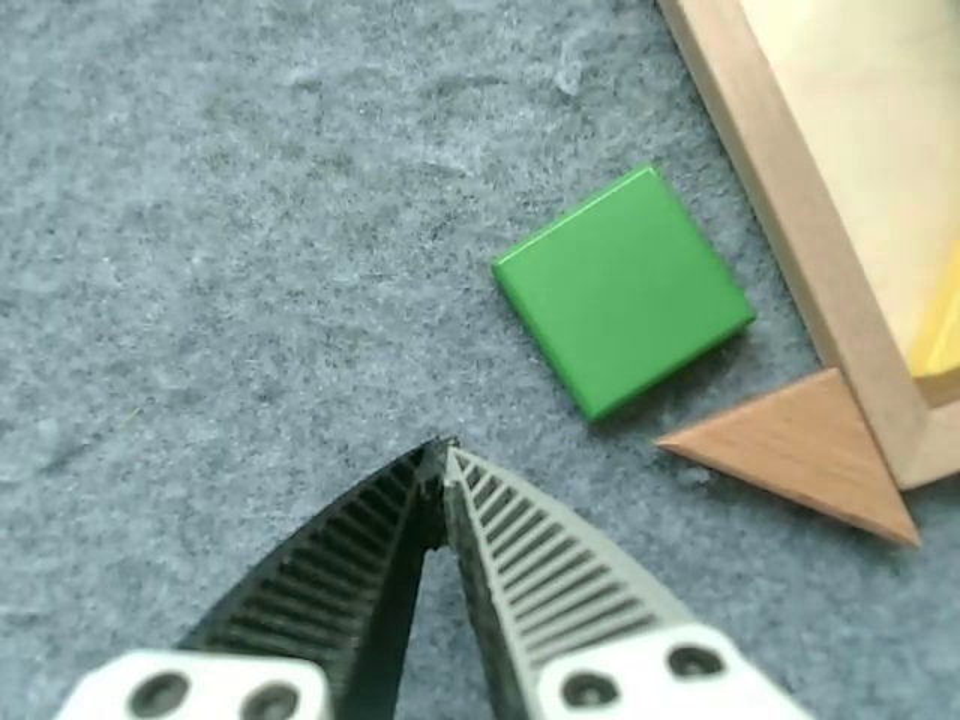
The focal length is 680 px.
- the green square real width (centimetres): 3.5
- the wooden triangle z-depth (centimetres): 11.7
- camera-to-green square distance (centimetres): 12.2
